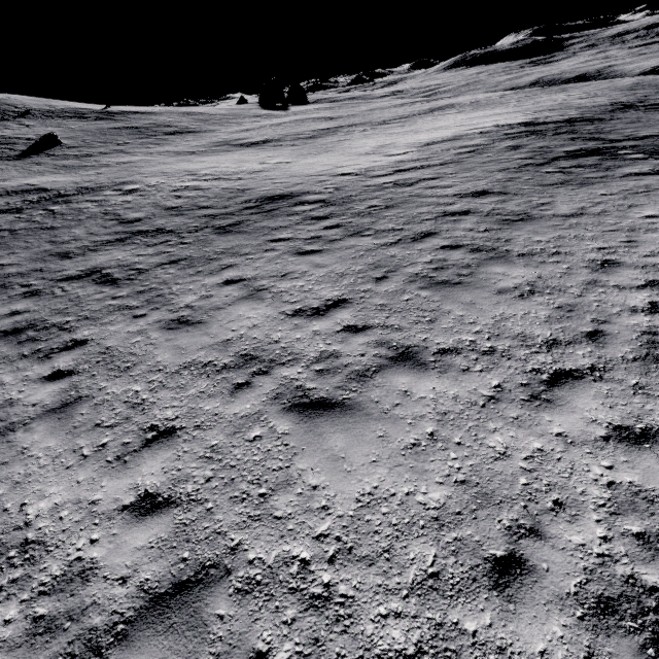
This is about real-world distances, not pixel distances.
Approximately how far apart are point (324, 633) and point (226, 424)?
2.78 meters

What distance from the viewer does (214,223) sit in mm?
12938

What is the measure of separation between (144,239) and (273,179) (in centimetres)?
842

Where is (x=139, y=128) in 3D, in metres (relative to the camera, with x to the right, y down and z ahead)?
(-24.36, -25.81, 42.25)

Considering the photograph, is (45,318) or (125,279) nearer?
(45,318)

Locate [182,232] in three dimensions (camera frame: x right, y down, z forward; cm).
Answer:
(-561, -372, 1259)

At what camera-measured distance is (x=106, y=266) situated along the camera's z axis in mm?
10734

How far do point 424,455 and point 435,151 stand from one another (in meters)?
19.4

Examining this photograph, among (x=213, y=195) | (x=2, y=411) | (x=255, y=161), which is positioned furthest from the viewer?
(x=255, y=161)

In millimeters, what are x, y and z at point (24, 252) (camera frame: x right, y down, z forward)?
(-11683, -2936, 12609)

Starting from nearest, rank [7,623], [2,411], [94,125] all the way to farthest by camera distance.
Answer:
[7,623] < [2,411] < [94,125]

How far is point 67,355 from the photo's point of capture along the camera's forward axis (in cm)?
694

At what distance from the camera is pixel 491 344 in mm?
5469

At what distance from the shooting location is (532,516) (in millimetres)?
3340

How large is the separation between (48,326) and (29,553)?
607 centimetres

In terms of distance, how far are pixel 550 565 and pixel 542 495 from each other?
2.19 ft

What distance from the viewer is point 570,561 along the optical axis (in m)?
3.00

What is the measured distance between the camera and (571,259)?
24.0 feet

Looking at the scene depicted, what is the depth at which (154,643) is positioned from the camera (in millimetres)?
2945

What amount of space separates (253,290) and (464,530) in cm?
651

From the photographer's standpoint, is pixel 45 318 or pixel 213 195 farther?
pixel 213 195

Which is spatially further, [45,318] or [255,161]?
[255,161]

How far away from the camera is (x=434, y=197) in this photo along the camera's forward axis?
477 inches
